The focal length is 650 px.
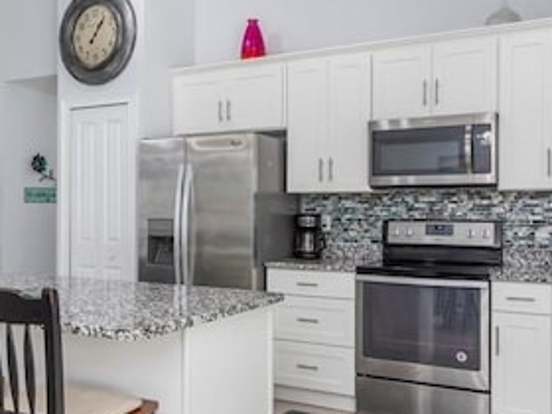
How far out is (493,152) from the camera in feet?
12.0

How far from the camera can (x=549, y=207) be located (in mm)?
3871

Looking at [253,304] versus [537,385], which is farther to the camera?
[537,385]

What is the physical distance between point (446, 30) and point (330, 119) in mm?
947

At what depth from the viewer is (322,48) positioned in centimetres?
442

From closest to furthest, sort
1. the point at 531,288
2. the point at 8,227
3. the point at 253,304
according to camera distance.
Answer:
the point at 253,304, the point at 531,288, the point at 8,227

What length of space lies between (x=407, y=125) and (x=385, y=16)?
0.97 m

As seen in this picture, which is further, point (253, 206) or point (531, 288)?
point (253, 206)

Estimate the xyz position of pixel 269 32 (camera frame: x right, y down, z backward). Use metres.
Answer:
(-0.06, -1.27, -4.73)

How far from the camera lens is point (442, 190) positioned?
13.5 ft

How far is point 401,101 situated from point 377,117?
0.17 metres

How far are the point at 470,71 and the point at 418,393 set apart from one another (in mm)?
1820

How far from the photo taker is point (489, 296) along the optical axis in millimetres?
3447

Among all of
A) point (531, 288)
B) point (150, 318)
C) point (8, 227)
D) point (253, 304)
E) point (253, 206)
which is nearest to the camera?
point (150, 318)

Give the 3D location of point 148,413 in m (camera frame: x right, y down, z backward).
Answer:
(-0.40, 0.64, -2.03)

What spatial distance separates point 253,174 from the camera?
3970 mm

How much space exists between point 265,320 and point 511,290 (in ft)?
4.94

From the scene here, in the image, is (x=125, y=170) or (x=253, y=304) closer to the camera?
(x=253, y=304)

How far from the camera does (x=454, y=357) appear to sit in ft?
11.6

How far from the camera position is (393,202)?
426 cm

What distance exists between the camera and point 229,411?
7.67 feet

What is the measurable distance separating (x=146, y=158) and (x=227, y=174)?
65 centimetres

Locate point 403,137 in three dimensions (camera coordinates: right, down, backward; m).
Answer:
(0.74, -0.41, -3.86)
